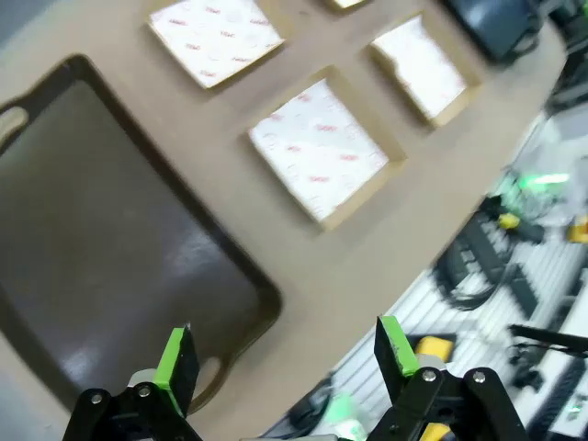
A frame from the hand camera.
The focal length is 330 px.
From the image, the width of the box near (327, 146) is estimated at 6.1 in.
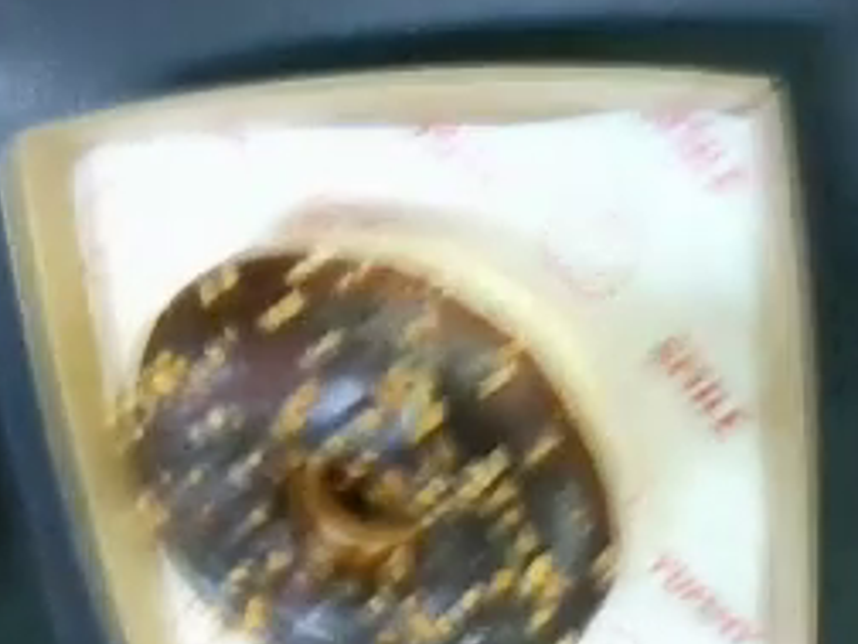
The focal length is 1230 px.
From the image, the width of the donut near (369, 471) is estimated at 3.5 in.
